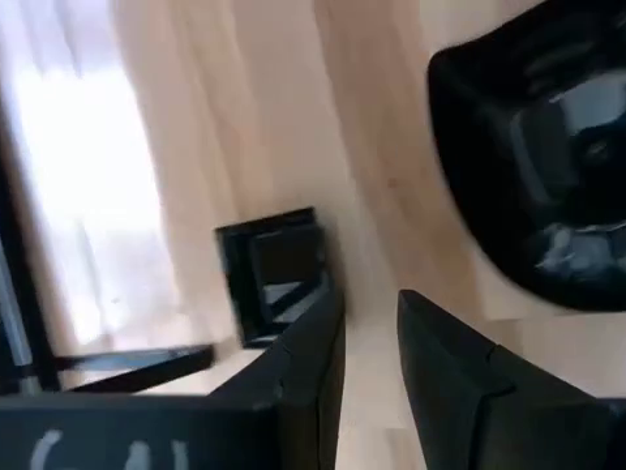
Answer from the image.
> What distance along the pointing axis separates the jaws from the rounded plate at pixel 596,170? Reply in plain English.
The rounded plate at pixel 596,170 lies ahead of the gripper tips, along the gripper axis, by 2.3cm.
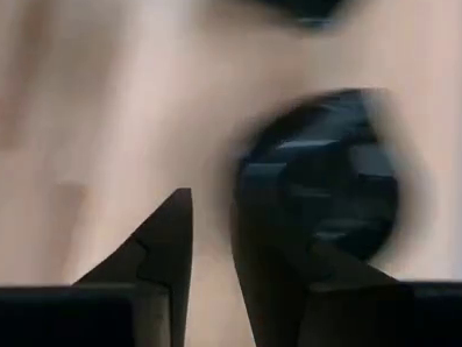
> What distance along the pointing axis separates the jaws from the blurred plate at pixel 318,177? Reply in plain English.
The blurred plate at pixel 318,177 lies ahead of the gripper tips, along the gripper axis, by 6.5cm.
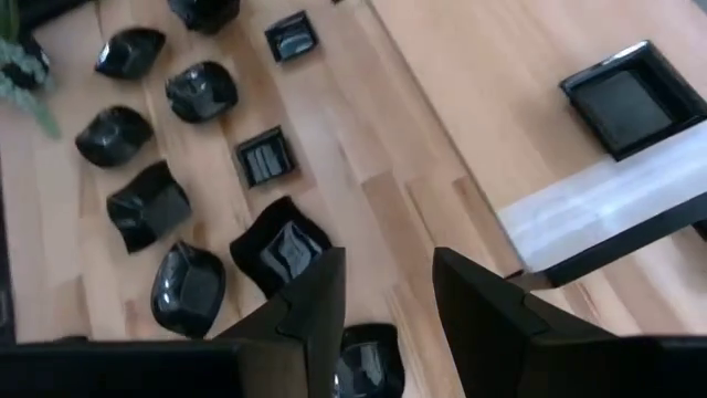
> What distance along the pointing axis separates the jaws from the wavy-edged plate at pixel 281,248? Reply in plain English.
The wavy-edged plate at pixel 281,248 lies ahead of the gripper tips, along the gripper axis, by 24.0cm.
